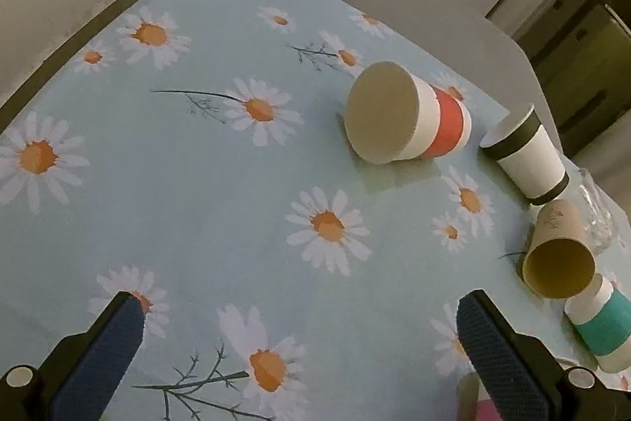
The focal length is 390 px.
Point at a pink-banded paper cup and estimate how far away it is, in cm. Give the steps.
Pixel: (394, 117)
Endpoints: (401, 66), (412, 158)
Size in pixels = √((412 − 401)² + (158 − 66)²) = 93 px
Real size ≈ 6.6 cm
Distance = focal length × real size ÷ size in pixels = 390 × 6.6 ÷ 93 = 27.7 cm
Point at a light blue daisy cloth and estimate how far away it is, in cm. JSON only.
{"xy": [186, 169], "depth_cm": 23.0}
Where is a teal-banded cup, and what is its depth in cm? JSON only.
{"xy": [610, 324], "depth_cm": 27.1}
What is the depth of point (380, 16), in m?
0.54
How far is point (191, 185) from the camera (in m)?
0.23
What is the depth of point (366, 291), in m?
0.24
